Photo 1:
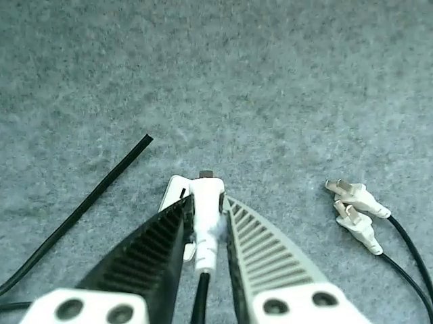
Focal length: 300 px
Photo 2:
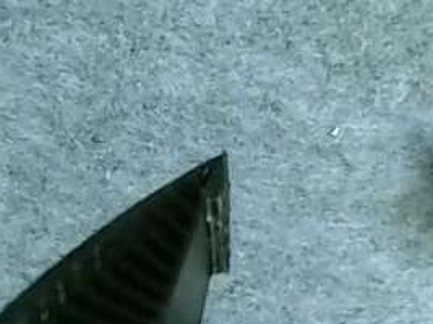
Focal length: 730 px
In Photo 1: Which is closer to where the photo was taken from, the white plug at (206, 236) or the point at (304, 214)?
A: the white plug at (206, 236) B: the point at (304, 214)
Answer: A
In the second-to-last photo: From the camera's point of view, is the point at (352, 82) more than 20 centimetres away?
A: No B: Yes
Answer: B
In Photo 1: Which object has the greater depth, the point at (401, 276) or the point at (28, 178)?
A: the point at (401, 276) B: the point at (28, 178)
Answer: A
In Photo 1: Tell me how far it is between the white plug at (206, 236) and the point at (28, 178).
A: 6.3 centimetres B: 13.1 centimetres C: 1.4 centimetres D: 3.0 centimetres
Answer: B
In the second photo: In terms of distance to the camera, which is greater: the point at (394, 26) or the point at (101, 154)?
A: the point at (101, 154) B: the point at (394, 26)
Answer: A
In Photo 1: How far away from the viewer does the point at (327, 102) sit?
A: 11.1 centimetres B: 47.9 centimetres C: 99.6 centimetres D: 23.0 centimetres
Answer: D
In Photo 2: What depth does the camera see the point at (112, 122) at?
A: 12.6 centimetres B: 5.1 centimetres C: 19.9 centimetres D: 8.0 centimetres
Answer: C
